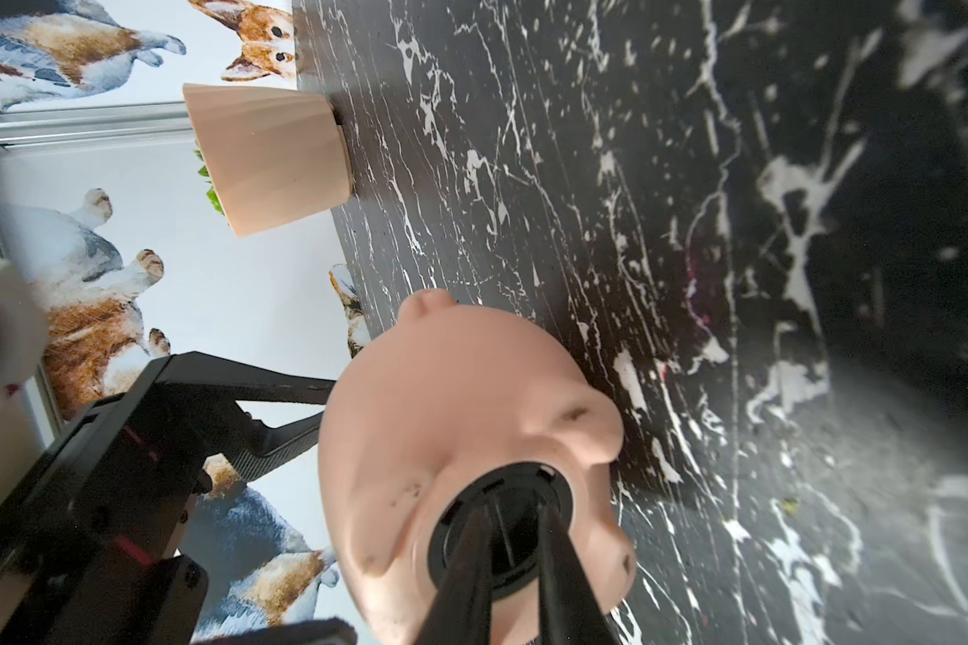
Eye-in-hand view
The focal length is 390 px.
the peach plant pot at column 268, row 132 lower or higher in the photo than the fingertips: Higher.
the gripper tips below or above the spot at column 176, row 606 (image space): Above.
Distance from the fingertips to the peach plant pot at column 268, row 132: 402 millimetres.
